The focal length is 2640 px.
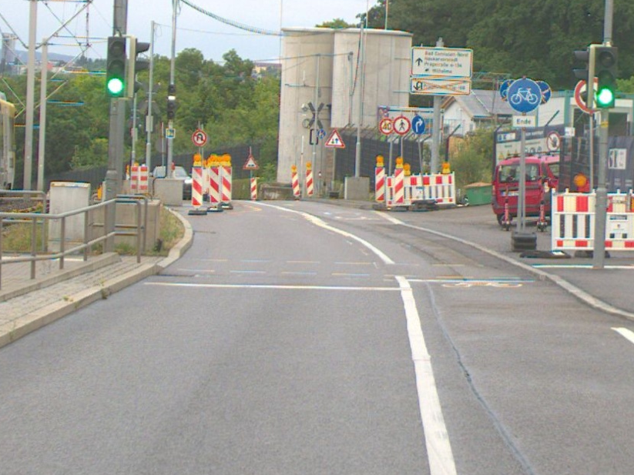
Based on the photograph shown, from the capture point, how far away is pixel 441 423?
49.1ft

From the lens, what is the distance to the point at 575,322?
81.2 ft

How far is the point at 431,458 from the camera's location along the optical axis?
13.2m

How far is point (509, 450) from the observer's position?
532 inches

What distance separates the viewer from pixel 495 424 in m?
15.0
